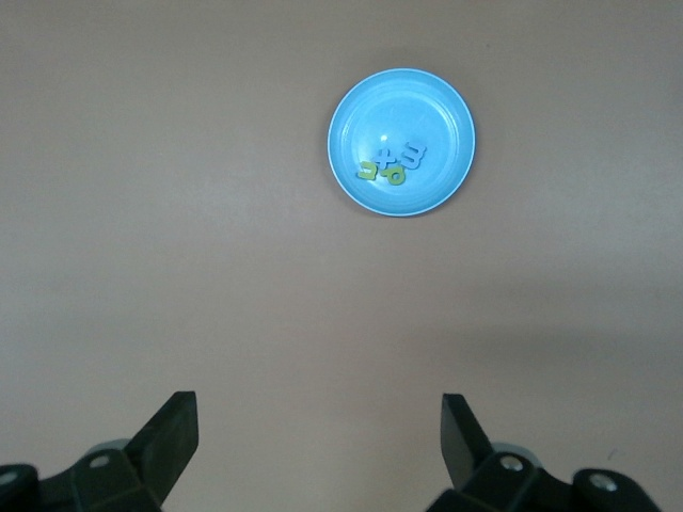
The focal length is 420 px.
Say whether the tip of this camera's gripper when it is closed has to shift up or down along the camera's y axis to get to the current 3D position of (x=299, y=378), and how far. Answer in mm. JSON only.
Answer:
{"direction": "down", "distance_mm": 116}

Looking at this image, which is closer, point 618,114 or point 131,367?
point 618,114

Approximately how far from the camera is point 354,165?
0.588 metres

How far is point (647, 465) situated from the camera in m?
0.585

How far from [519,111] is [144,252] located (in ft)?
1.928

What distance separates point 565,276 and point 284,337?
1.358 feet

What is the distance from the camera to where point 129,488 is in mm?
90

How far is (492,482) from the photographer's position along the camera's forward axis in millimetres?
97

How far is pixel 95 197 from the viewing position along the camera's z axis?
2.093 ft

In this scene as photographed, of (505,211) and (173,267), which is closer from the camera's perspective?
(505,211)

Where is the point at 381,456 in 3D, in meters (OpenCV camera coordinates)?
(0.055, 0.295, 0.622)

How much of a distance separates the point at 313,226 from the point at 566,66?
41.2cm

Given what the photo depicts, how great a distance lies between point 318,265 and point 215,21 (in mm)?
389

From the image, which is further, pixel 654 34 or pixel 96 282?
pixel 96 282

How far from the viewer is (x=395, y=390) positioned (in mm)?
613

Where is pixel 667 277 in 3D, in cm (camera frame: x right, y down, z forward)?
(44.5, 2.4, 56.5)

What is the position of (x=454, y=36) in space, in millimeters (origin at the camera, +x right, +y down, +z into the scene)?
(152, -312, 572)

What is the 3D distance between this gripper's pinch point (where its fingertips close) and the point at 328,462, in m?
0.528

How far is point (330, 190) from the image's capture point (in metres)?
0.602

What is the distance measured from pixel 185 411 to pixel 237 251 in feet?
1.636

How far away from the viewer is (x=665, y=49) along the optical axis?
1.792 ft

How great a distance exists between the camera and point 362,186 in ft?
1.927

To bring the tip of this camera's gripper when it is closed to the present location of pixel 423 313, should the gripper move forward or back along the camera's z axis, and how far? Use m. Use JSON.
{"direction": "forward", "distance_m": 0.437}

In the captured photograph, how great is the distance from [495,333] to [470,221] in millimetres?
165

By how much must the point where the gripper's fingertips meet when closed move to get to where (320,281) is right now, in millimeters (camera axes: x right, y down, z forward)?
(-25, -32, 448)
